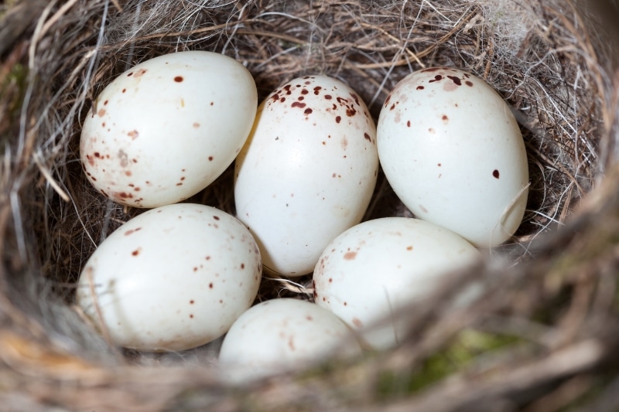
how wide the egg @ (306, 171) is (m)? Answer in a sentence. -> The egg @ (306, 171) measures 0.012 meters across.
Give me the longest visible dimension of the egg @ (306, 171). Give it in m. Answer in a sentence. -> Tip to tip, the egg @ (306, 171) measures about 0.018 meters.
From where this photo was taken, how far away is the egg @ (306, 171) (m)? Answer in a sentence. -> From the lens, the egg @ (306, 171) is about 0.080 meters away.
